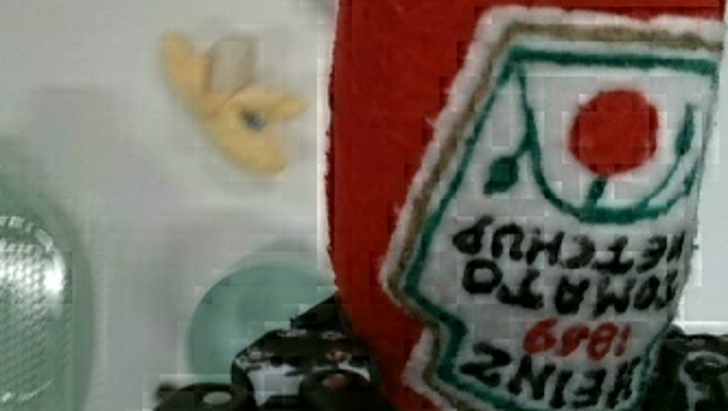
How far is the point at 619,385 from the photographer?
0.129 m

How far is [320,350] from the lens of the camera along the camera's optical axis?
0.410 ft

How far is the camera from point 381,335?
0.426 feet

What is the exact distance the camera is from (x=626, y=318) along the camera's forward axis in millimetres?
124

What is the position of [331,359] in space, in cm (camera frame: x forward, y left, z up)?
(12.1, 0.6, -2.7)

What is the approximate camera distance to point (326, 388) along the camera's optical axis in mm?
108

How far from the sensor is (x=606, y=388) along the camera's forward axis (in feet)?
0.419

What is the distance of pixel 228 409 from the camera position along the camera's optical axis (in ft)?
0.328

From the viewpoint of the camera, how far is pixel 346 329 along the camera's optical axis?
0.135m
